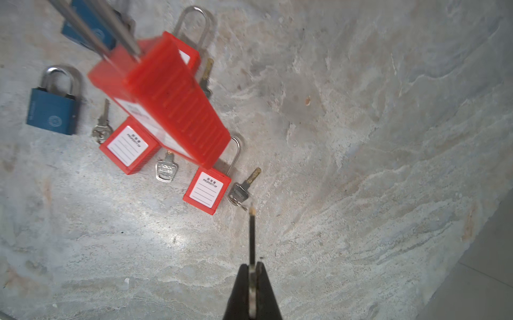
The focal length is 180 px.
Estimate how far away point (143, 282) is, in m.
0.223
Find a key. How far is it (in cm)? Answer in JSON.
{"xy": [166, 168], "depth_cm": 21.2}
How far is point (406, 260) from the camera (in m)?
0.273
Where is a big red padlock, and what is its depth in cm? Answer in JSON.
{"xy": [211, 182], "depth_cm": 20.2}
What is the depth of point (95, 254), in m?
0.212
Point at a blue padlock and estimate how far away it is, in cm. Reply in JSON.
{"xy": [52, 109], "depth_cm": 18.1}
